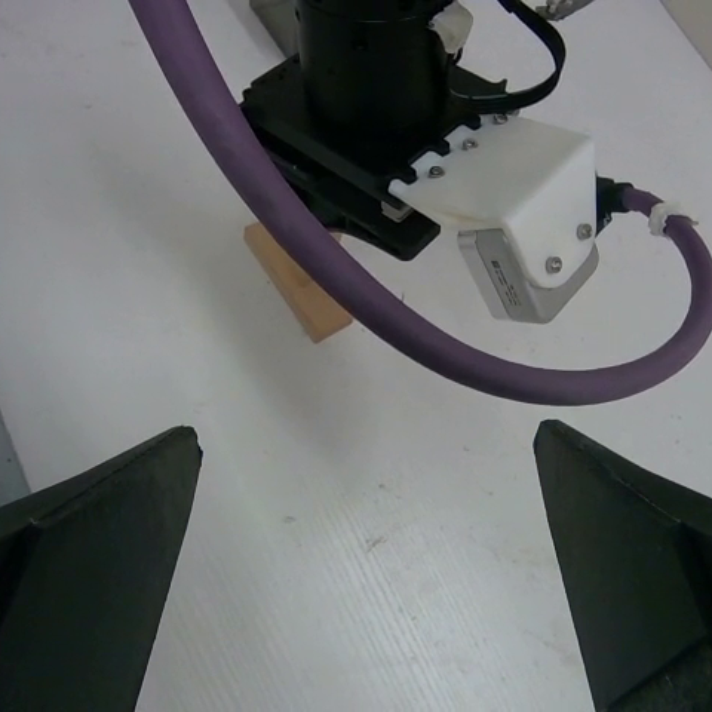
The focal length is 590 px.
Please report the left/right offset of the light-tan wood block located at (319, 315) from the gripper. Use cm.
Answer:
4 cm left.
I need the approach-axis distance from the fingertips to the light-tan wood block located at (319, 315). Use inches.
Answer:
Around 7 in.
